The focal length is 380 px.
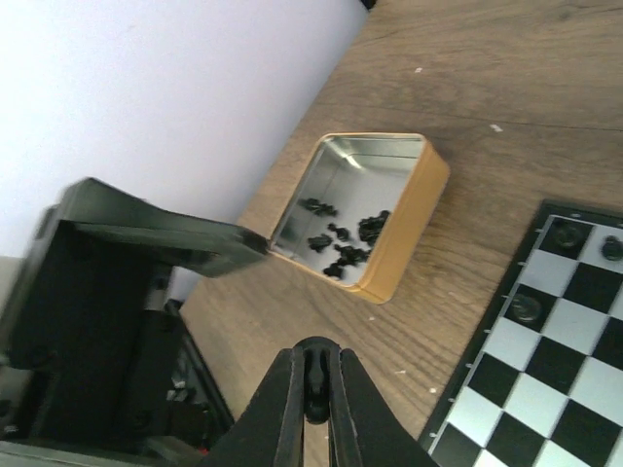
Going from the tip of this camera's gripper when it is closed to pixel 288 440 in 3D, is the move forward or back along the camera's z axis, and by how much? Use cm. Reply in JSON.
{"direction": "back", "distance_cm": 3.8}

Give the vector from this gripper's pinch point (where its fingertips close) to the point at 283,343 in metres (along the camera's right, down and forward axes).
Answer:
(-0.035, 0.108, 0.393)

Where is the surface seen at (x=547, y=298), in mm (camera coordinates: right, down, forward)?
(183, 50, 290)

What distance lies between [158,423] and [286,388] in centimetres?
12.2

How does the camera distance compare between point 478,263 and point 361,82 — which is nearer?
point 478,263

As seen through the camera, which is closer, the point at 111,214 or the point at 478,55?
the point at 111,214

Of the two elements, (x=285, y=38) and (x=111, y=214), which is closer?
(x=111, y=214)

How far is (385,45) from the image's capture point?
624 millimetres

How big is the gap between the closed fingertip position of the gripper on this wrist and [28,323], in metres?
0.104

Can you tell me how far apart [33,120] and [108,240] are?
0.544 metres

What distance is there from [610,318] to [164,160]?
0.646 metres

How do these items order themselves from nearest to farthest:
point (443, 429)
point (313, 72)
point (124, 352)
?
point (124, 352) → point (443, 429) → point (313, 72)

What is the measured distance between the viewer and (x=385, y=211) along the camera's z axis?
44.0cm

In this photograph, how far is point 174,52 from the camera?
0.619 m

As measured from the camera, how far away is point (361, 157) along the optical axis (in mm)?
535

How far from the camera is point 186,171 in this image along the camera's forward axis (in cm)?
69.5

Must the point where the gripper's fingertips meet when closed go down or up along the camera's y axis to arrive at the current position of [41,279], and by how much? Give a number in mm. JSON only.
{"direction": "up", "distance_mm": 18}

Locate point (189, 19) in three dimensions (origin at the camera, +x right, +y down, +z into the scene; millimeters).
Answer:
(-196, -349, 614)

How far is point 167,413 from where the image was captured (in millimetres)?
166

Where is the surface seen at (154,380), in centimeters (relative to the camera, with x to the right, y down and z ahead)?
(-6.7, 6.4, 16.3)

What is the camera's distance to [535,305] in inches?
11.34

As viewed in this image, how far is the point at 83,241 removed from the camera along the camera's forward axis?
14.6 centimetres

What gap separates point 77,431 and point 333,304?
1.114 feet

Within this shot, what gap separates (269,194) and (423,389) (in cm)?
42.7

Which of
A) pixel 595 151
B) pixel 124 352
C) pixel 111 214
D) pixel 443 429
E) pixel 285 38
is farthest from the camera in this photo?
pixel 285 38

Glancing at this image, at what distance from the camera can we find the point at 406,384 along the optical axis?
0.354 m

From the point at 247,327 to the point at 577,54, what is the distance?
0.510 m
